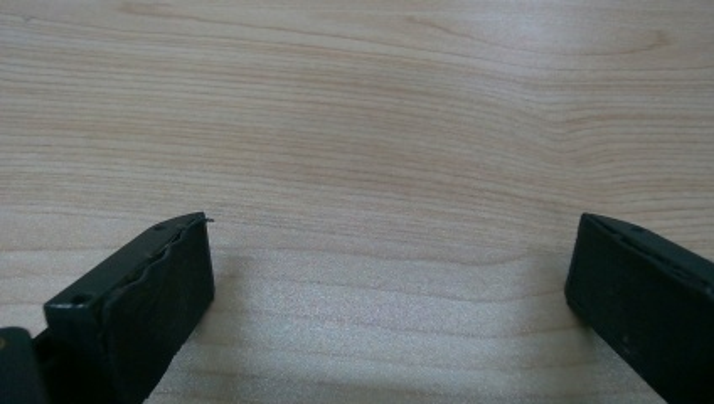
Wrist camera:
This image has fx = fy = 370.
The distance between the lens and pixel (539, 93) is 0.128 metres.
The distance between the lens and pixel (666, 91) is 0.129 metres.
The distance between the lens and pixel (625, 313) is 0.070 metres.
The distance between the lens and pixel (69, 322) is 0.052 metres.
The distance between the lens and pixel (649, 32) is 0.143 metres.
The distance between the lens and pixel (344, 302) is 0.095 metres.
